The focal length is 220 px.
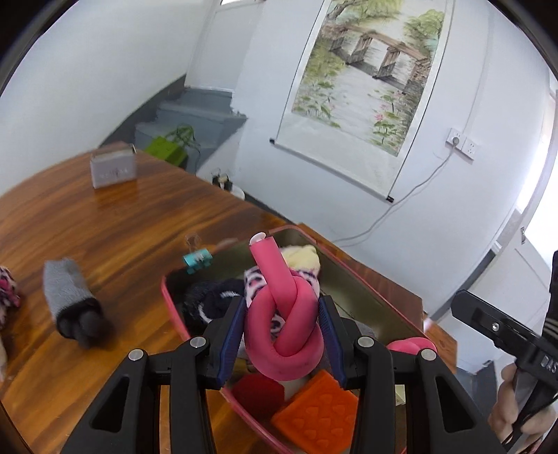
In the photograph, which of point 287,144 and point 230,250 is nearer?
point 230,250

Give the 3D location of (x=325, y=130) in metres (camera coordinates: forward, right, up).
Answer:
(1.036, 0.234, 0.630)

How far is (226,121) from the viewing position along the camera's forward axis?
3.848ft

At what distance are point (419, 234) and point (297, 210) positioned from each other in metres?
0.75

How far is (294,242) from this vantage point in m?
0.28

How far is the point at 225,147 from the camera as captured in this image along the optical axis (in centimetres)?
130.3

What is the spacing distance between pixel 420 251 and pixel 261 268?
1181 millimetres

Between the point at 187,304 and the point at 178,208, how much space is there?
232 millimetres

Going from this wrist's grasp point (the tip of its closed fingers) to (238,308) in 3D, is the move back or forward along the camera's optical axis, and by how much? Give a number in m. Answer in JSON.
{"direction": "back", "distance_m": 0.025}

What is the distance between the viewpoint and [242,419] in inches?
5.47

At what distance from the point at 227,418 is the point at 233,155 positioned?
1534 mm

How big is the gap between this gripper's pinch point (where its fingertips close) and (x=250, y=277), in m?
0.05

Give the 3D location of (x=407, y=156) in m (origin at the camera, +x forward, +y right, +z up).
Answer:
(0.865, 0.616, 0.442)

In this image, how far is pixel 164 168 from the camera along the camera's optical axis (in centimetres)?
44.3

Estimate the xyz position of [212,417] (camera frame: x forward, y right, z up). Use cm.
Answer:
(13.3, -6.0, -14.6)

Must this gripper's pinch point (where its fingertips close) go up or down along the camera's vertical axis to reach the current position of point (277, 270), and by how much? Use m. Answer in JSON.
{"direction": "up", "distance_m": 0.021}

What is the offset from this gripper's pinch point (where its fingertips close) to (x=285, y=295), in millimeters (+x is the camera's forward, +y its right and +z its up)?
(-14, 2, 7)

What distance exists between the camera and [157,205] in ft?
1.08

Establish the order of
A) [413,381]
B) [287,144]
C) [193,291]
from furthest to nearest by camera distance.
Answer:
[287,144] → [193,291] → [413,381]

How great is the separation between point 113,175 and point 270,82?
1168 millimetres

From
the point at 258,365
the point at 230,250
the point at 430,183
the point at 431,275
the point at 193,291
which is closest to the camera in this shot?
the point at 258,365

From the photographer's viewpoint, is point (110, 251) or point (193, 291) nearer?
point (193, 291)

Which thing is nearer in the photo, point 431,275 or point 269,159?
point 431,275

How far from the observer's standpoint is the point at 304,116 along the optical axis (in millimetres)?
1059

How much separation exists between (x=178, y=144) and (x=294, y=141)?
0.70m

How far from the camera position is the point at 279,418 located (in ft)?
0.35

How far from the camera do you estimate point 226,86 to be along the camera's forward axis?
51.22 inches
